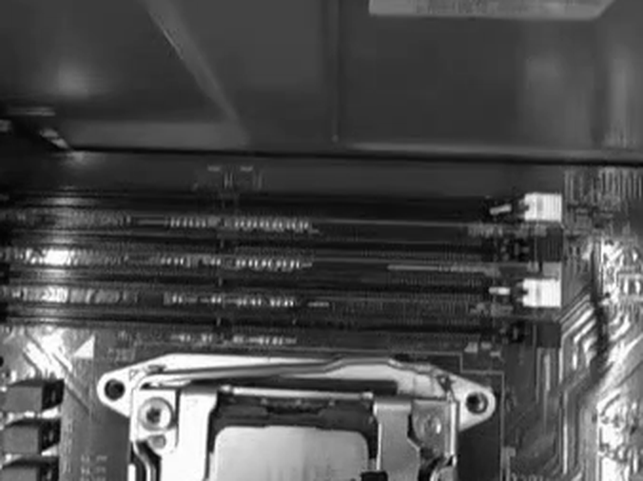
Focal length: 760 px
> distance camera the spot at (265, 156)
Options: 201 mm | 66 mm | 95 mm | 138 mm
201 mm
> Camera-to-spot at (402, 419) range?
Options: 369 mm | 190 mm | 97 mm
190 mm
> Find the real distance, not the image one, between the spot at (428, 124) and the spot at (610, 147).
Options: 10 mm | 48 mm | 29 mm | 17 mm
48 mm
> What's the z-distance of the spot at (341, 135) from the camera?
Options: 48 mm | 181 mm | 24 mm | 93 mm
181 mm
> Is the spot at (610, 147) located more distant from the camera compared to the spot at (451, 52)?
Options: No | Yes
Yes
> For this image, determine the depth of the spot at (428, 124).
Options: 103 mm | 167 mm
167 mm
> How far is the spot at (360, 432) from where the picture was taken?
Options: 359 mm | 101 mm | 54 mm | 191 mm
191 mm
